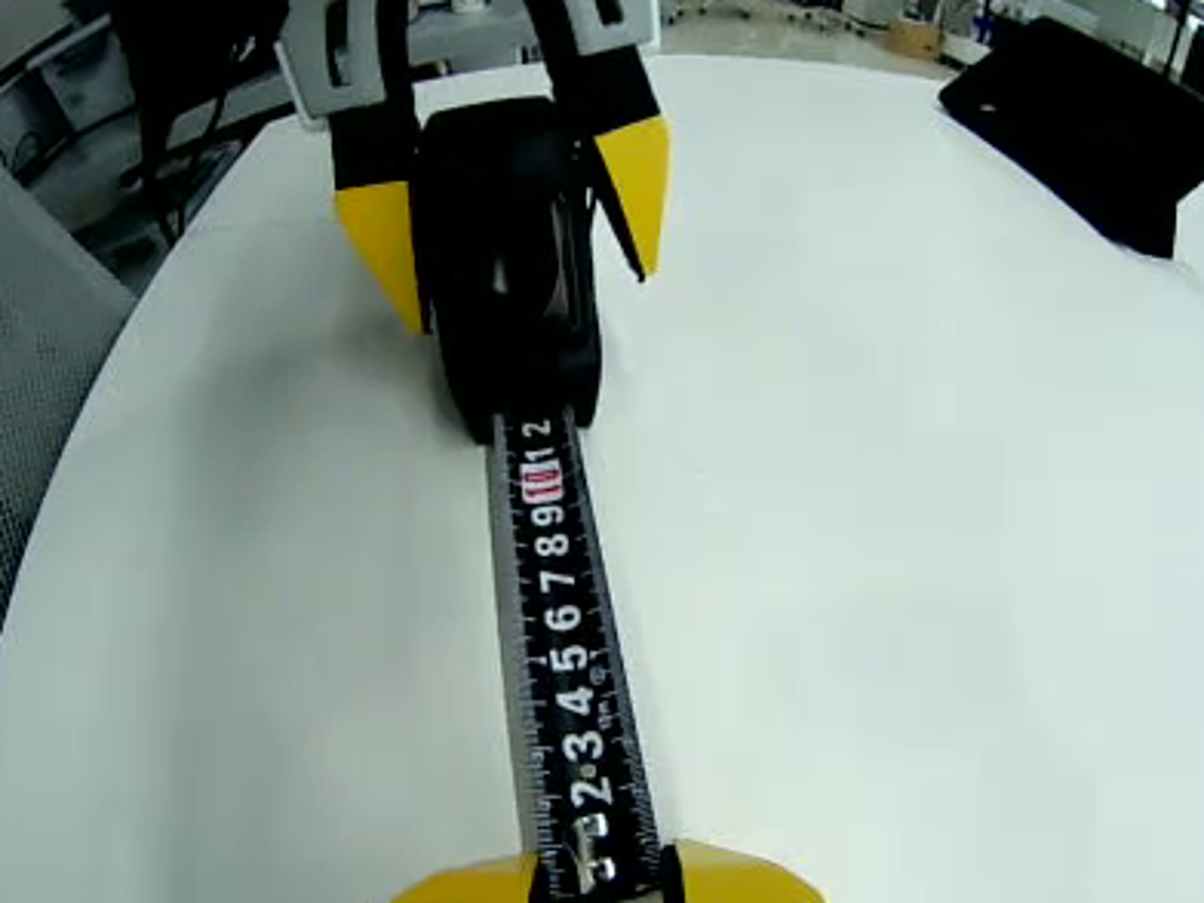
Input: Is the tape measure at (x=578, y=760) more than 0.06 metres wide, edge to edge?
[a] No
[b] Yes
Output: [a]
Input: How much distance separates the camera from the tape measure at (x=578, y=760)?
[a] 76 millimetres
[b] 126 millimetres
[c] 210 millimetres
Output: [b]
